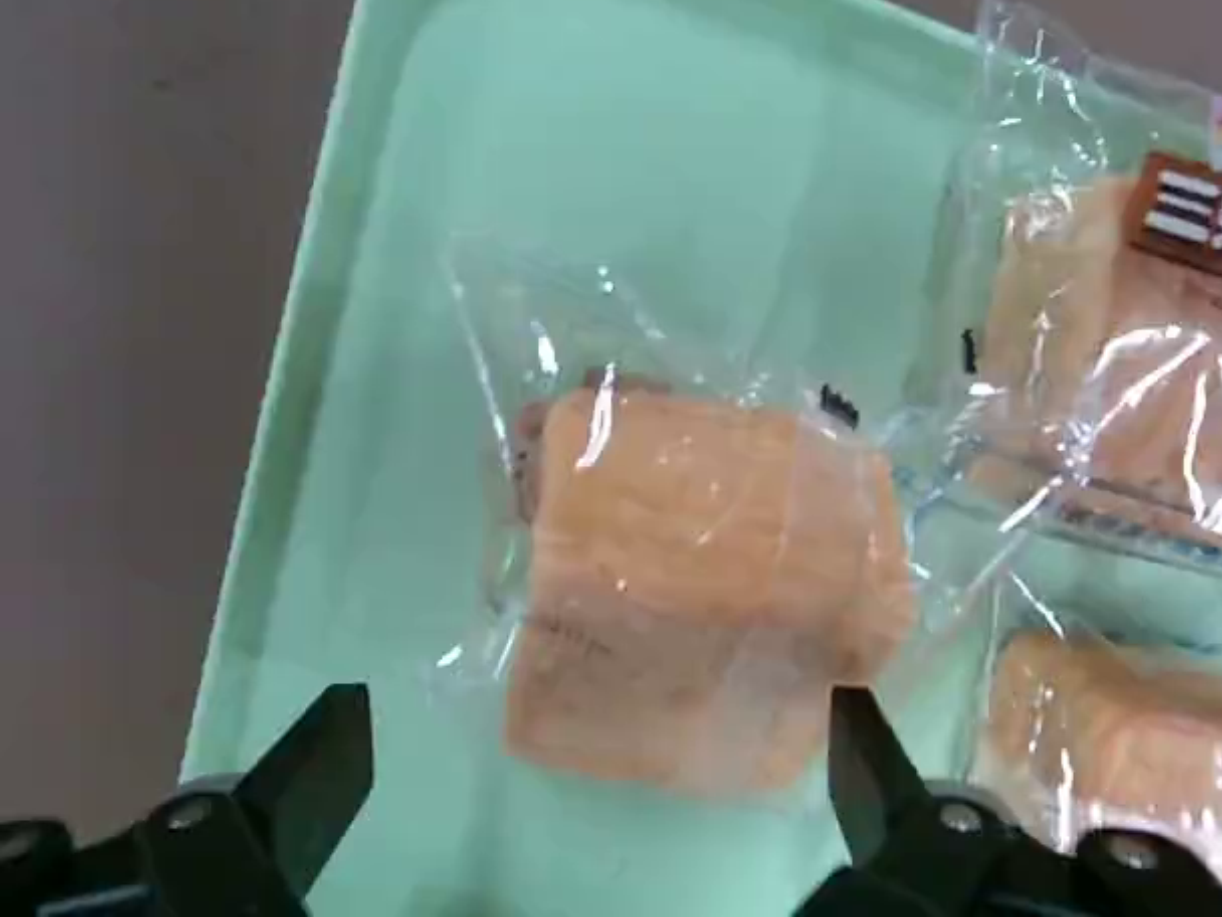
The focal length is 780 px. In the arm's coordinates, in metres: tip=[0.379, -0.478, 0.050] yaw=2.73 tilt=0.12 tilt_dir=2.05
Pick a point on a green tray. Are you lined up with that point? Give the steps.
Green tray: at (726, 123)
Going straight down, the gripper lands at: (605, 698)
Offset right in the picture ~ 0.032 m
Offset up in the picture ~ 0.117 m
Picture right, in the arm's axes = (cos(yaw), sin(yaw)) = (cos(2.73), sin(2.73)) = (-0.916, 0.400)
Picture up, in the arm's axes = (-sin(yaw), cos(yaw)) = (-0.400, -0.916)
Move = offset right * picture right + offset up * picture up = 0.032 * (-0.916, 0.400) + 0.117 * (-0.400, -0.916) = (-0.076, -0.094) m
Target = tip + move = (0.379, -0.478) + (-0.076, -0.094) = (0.303, -0.572) m
Length of the move = sqrt((-0.076)**2 + (-0.094)**2) = 0.121 m
Lined up (within 0.02 m)? 0.121 >= 0.02, so no
